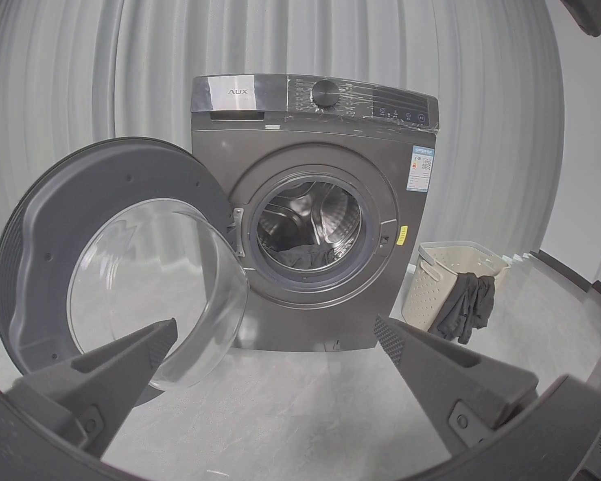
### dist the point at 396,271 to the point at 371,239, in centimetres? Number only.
15

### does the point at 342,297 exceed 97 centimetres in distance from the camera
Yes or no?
No

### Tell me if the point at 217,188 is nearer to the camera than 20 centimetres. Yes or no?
No

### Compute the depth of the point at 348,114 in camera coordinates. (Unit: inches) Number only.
16

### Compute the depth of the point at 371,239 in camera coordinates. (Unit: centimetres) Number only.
56

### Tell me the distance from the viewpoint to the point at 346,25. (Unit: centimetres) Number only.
69

